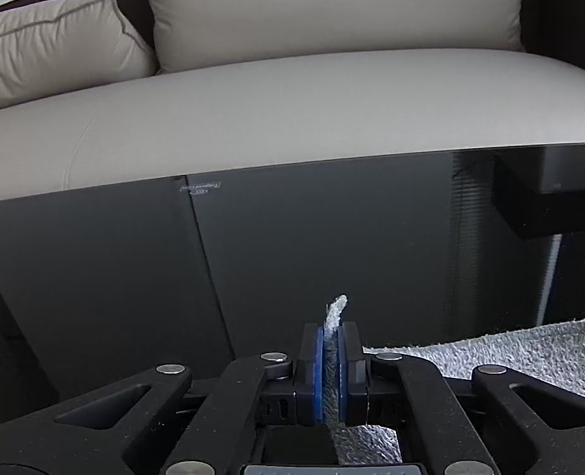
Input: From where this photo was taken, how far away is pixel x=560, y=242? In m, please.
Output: The depth is 0.277 metres.
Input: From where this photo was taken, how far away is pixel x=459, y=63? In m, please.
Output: The depth is 0.844 metres.
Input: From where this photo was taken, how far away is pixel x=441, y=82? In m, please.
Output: The depth is 0.723 metres.
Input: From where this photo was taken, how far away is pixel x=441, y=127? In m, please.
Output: The depth is 0.550 metres.
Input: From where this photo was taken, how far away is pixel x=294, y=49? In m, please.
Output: The depth is 1.029 metres.
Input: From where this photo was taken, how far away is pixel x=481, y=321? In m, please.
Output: The depth is 0.235 metres.
